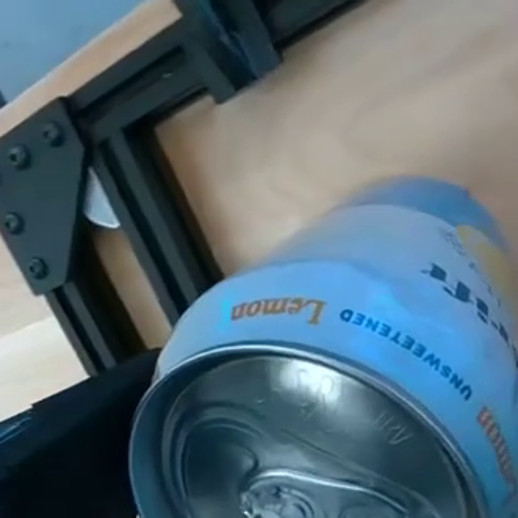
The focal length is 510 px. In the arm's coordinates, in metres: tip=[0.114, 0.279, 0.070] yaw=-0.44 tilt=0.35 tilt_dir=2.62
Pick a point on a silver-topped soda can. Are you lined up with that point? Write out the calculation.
Silver-topped soda can: at (332, 448)
Going straight down, the gripper lands at: (343, 375)
Offset right in the image ≈ 0.008 m, after correcting for the viewing angle (in raw pixels, the point is left of the landing spot)
Offset up in the image ≈ 0.008 m, after correcting for the viewing angle (in raw pixels, the point is below the landing spot)
Image right, in the arm's axes = (cos(yaw), sin(yaw)) = (cos(-0.44), sin(-0.44)) = (0.905, -0.426)
Image up, in the arm's axes = (-sin(yaw), cos(yaw)) = (0.426, 0.905)
Move = offset right × image right + offset up × image up = 0.008 × (0.905, -0.426) + 0.008 × (0.426, 0.905) = (0.011, 0.004) m
Target = tip + move = (0.114, 0.279) + (0.011, 0.004) = (0.125, 0.283) m
Length of the move = √(0.011² + 0.004²) = 0.012 m
Lined up (within 0.02 m)? 0.012 < 0.02, so yes
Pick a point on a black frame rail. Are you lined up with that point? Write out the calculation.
Black frame rail: at (215, 52)
Going straight down, the gripper lands at: (343, 375)
Offset right in the image ≈ -0.058 m
Offset up in the image ≈ 0.072 m
Image right, in the arm's axes = (cos(yaw), sin(yaw)) = (cos(-0.44), sin(-0.44)) = (0.905, -0.426)
Image up, in the arm's axes = (-sin(yaw), cos(yaw)) = (0.426, 0.905)
Move = offset right × image right + offset up × image up = -0.058 × (0.905, -0.426) + 0.072 × (0.426, 0.905) = (-0.022, 0.090) m
Target = tip + move = (0.114, 0.279) + (-0.022, 0.090) = (0.092, 0.369) m
Length of the move = √((-0.022)² + 0.090²) = 0.093 m
Lined up (within 0.02 m)? 0.093 ≥ 0.02, so no
